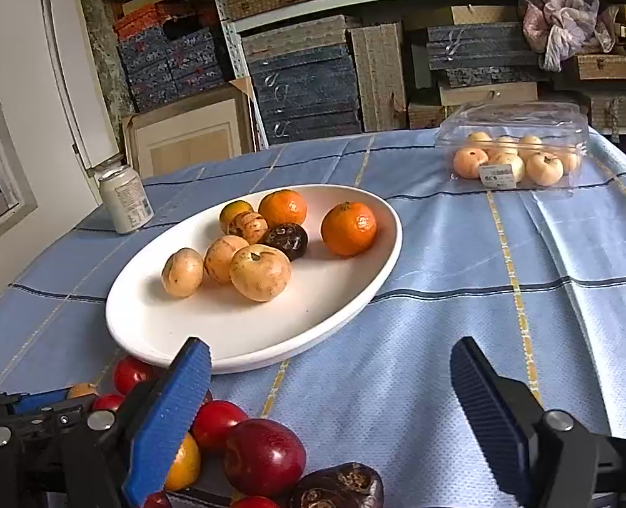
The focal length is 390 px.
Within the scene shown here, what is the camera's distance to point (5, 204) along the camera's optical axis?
112.6 centimetres

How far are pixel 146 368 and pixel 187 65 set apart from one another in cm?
153.5

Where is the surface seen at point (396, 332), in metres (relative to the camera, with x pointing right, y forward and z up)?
(0.055, 0.247, -0.052)

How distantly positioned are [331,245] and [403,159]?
249 millimetres

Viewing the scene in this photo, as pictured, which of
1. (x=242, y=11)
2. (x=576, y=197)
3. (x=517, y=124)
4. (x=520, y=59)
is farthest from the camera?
(x=242, y=11)

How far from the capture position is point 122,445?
0.234 feet

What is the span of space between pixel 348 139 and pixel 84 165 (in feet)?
4.229

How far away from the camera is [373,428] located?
0.191 m

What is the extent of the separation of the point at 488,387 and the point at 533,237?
0.255 m

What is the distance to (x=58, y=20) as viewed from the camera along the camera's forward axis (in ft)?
3.647

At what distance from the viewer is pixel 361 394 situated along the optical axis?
213mm

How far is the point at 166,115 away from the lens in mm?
1413

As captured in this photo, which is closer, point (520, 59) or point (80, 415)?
point (80, 415)

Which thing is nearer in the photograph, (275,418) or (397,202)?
(275,418)

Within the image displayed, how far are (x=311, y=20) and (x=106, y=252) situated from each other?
3.664ft

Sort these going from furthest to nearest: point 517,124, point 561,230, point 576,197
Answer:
point 517,124 → point 576,197 → point 561,230

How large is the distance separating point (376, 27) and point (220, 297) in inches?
47.17

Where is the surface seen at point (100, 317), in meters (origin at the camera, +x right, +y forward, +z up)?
(-0.218, 0.347, -0.065)

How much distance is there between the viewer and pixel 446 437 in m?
0.172

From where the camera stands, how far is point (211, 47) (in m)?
1.353

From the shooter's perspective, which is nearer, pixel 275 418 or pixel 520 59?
pixel 275 418

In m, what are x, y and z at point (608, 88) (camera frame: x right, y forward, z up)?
(0.981, 0.911, 0.551)

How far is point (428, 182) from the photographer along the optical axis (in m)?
0.426
